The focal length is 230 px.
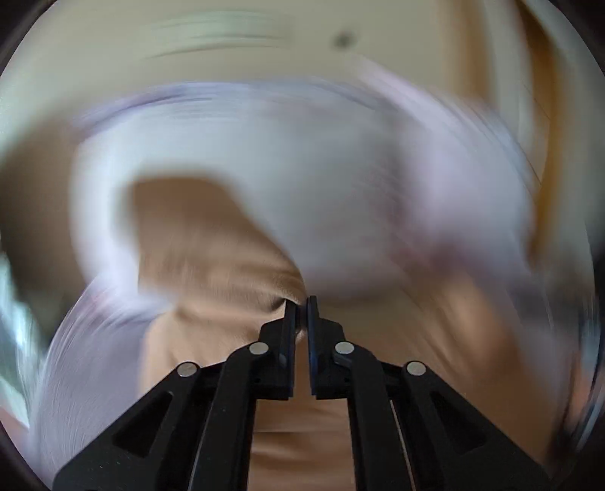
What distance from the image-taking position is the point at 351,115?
0.264 meters

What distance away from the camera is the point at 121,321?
0.206 m

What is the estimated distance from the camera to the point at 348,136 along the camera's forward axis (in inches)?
10.54

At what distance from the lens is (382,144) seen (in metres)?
0.283

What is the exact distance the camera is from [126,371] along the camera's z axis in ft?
0.510

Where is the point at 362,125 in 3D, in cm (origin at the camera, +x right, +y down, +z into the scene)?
(8.0, -16.3, 27.1)

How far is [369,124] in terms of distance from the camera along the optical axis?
0.273 m

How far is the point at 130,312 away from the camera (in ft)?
0.693

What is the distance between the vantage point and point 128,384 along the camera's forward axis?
0.145 metres

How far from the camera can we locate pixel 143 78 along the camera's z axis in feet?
0.837
